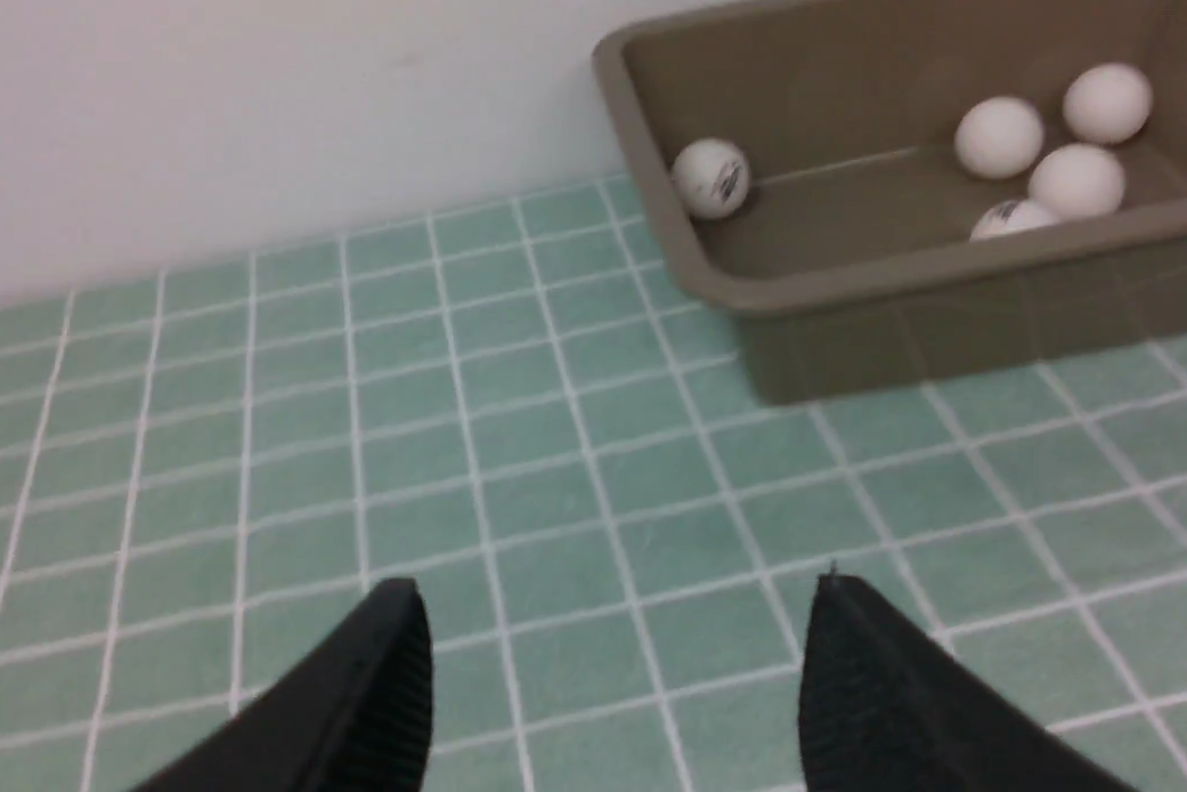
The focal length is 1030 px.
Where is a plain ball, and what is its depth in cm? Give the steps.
Position in the image: (1001, 128)
Edges: (981, 102), (1017, 174)
Size in pixels = sqrt((1017 - 981)^2 + (174 - 102)^2) = 80 px
Real size: about 4.1 cm
Distance = focal length * real size / size in pixels = 1030 * 4.1 / 80 = 52.8 cm
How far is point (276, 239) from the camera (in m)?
0.599
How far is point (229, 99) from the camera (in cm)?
53.7
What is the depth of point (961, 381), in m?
0.448
